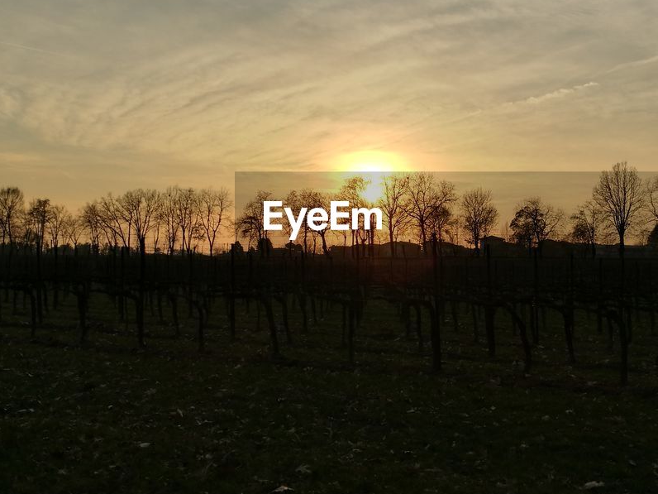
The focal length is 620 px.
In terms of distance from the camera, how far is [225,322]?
29.2 m

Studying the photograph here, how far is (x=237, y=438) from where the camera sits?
407 inches

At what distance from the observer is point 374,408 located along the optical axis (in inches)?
482

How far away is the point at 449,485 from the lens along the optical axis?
324 inches

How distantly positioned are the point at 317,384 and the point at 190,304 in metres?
15.3

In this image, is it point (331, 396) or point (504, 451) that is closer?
point (504, 451)

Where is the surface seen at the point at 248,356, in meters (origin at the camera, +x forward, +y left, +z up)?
(18.99, 2.33, -3.23)

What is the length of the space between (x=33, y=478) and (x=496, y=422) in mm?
7218

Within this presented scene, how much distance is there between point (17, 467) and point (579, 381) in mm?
11554

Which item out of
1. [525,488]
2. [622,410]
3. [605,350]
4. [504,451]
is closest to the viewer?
[525,488]

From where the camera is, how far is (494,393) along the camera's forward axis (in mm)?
13311

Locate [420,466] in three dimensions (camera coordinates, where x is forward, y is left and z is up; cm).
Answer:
(903, -133, -315)

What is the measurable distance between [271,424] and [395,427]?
216 centimetres

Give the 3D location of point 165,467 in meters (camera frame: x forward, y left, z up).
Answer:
(9.04, 2.21, -3.03)

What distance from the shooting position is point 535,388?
1377cm

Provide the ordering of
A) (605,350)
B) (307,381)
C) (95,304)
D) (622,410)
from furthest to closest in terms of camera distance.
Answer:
(95,304), (605,350), (307,381), (622,410)

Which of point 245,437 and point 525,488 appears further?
point 245,437

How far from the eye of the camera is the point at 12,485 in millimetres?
8424

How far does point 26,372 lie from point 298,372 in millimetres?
6380

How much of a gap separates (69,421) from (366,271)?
20746 millimetres

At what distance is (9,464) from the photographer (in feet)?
29.7

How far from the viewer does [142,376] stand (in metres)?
15.7

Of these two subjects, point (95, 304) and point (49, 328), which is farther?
point (95, 304)
